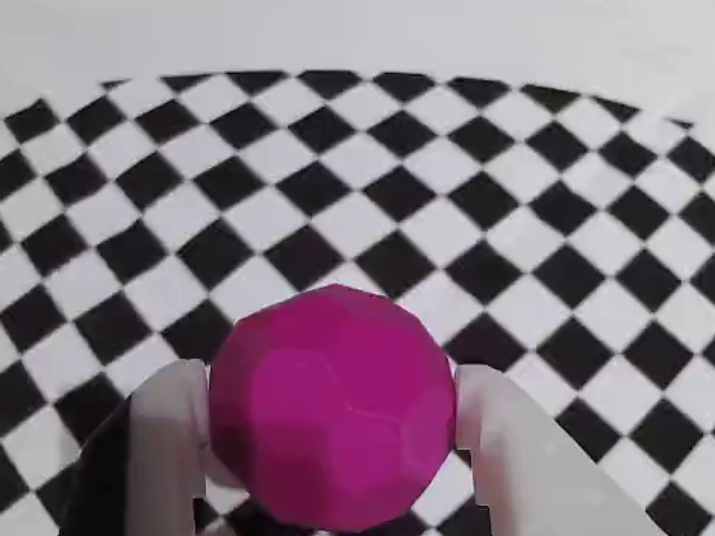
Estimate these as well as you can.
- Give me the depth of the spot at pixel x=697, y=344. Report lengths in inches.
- Roughly 9.8 in
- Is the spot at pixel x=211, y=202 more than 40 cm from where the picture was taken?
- No
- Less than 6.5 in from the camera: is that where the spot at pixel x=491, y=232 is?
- No
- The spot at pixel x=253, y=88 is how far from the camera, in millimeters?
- Roughly 307 mm
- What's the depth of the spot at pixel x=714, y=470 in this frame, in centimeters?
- Roughly 22.3 cm
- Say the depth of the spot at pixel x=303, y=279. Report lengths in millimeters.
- Roughly 258 mm
